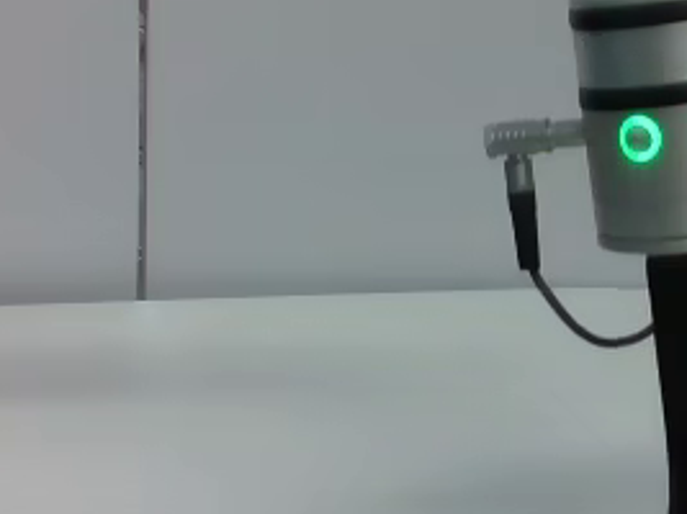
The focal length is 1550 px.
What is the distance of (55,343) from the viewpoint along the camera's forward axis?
86.4cm

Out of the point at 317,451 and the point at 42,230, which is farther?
the point at 42,230

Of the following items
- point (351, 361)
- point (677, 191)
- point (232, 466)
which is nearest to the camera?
point (677, 191)

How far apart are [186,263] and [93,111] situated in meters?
0.106

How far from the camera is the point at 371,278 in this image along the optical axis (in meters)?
0.984

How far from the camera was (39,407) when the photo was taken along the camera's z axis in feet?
2.555

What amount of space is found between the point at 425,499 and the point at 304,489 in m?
0.054

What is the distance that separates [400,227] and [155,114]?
0.164 meters

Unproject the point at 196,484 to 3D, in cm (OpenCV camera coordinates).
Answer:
(-6.3, 10.0, 70.0)

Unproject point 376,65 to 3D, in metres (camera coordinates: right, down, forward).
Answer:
(0.020, -0.116, 0.945)

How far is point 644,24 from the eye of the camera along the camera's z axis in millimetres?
400

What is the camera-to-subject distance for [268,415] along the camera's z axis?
779mm

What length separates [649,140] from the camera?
0.404 meters

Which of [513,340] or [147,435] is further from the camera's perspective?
[513,340]

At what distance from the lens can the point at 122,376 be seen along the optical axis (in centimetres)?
82.1

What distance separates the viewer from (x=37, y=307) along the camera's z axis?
0.919 metres

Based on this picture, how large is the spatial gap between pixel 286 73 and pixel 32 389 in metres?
0.251

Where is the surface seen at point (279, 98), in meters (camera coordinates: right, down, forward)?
(-0.038, -0.094, 0.940)

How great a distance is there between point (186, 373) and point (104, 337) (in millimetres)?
69

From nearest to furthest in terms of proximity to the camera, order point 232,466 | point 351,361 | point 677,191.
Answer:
point 677,191 < point 232,466 < point 351,361

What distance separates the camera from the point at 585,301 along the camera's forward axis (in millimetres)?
978

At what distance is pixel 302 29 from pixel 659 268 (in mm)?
539

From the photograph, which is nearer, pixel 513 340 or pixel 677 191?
pixel 677 191
